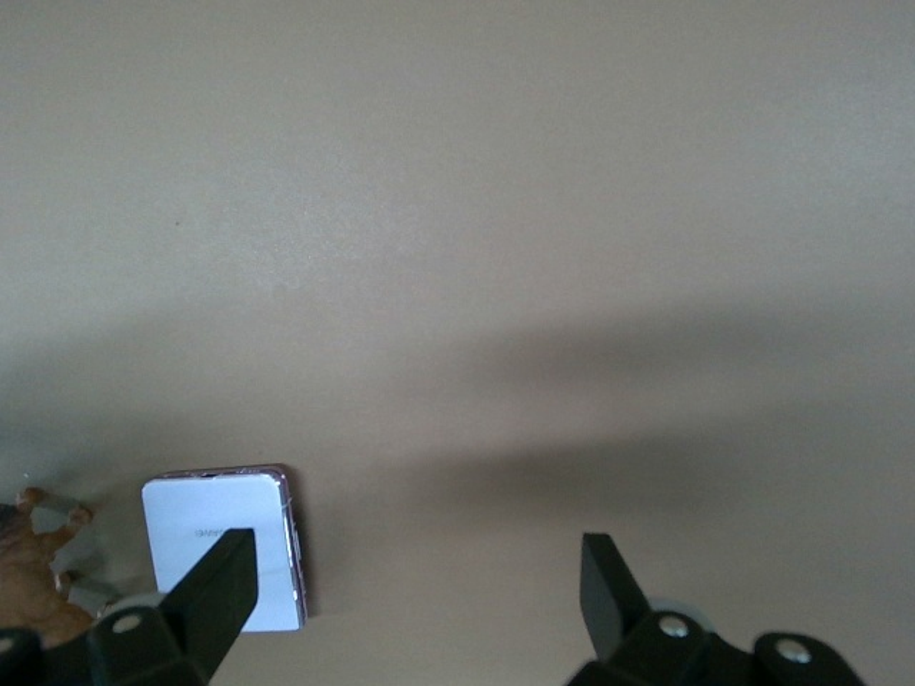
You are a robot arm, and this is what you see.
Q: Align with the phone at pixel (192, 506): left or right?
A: Left, judging by the image.
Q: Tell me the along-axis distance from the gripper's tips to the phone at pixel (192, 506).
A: Around 11.0 centimeters to go.
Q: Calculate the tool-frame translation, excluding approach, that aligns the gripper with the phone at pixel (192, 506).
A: You'd move 12.3 centimeters to the left and 3.4 centimeters down.
